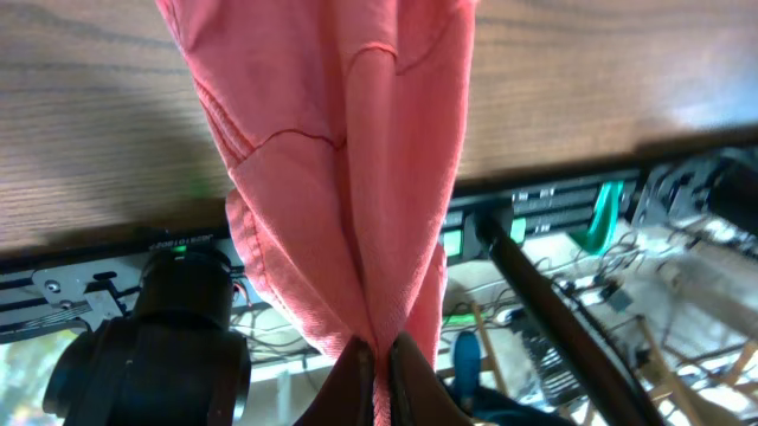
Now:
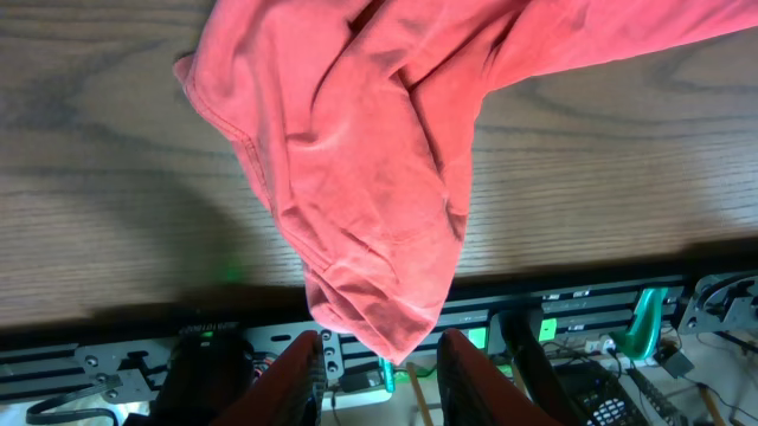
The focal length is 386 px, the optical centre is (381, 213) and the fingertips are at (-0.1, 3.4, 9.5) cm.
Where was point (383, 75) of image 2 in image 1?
out of view
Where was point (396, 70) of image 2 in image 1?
out of view
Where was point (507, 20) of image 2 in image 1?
out of view
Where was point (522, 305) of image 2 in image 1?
[494, 205]
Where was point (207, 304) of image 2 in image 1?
[176, 222]
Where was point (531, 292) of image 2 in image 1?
[502, 191]
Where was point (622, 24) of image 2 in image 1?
out of view
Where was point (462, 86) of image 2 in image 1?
out of view
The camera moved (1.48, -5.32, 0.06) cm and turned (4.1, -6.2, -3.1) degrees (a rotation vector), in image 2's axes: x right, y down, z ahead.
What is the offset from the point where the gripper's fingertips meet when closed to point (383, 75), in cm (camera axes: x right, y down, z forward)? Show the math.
Match in image 1: out of view, so can't triangulate
Depth by eye ≈ 22.6 cm
Right of the camera = (x - centre x) × depth / focal length = (383 - 381) × 22.6 / 386 = 0.1 cm
Down from the camera = (y - centre y) × depth / focal length = (75 - 213) × 22.6 / 386 = -8.1 cm
From the fingertips = (right, down, depth) - fingertips = (0.1, -8.1, 22.6) - (-0.1, 3.4, 9.5) = (0.2, -11.5, 13.1) cm
Would closing now pinch that exact spot? no
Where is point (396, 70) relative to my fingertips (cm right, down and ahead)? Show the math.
Match in image 1: out of view, so can't triangulate
Depth by eye ≈ 22.9 cm
Right of the camera = (x - centre x) × depth / focal length = (396 - 381) × 22.9 / 386 = 0.9 cm
Down from the camera = (y - centre y) × depth / focal length = (70 - 213) × 22.9 / 386 = -8.5 cm
From the fingertips = (right, down, depth) - fingertips = (0.9, -8.5, 22.9) - (-0.1, 3.4, 9.5) = (1.0, -11.9, 13.4) cm
Would closing now pinch that exact spot? no
